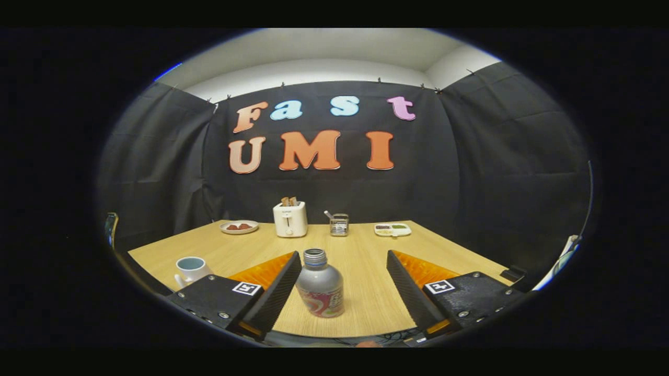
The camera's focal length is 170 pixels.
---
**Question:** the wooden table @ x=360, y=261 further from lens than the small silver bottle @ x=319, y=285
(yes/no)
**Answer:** yes

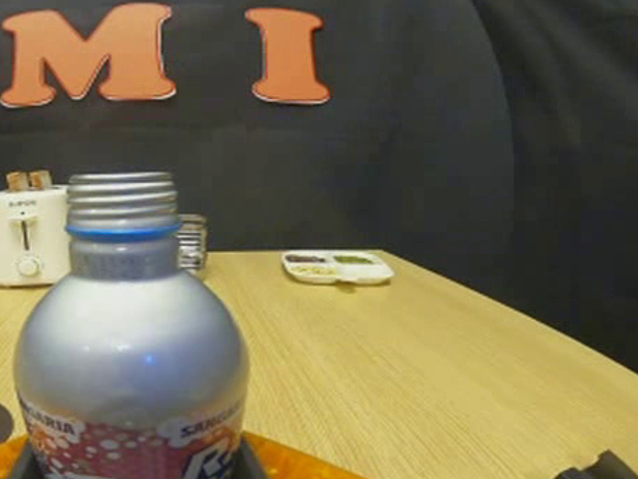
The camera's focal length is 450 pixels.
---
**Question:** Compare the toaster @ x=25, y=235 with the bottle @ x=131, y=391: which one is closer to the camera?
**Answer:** the bottle

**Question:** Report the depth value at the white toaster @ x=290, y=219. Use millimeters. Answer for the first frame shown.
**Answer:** 693 mm

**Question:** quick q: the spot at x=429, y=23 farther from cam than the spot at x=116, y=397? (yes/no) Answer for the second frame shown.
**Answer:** yes

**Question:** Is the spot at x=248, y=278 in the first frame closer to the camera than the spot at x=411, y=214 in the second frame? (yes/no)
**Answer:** yes

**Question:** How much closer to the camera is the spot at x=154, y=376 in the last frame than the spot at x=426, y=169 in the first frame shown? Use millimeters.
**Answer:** 860 mm

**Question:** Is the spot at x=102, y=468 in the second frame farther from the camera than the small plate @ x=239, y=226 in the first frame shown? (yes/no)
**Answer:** no

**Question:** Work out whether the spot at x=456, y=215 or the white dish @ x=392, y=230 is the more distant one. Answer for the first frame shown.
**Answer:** the spot at x=456, y=215

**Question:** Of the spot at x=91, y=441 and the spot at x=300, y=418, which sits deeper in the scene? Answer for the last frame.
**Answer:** the spot at x=300, y=418

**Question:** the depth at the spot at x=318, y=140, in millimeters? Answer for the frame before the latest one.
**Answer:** 986 mm

